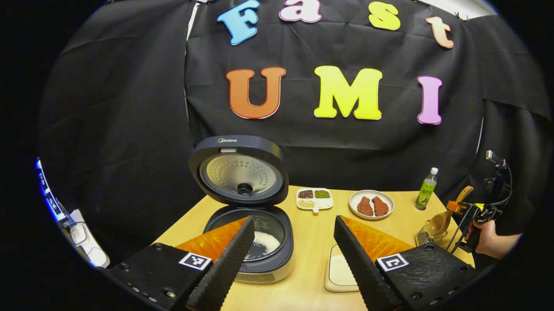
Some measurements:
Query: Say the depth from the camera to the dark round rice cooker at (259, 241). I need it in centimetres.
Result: 42.7
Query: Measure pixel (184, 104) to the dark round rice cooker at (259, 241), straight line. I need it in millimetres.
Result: 881
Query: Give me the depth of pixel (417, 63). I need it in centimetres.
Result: 52.9
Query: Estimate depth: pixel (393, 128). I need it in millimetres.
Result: 701
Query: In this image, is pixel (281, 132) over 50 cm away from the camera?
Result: yes
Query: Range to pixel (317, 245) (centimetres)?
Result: 44.7
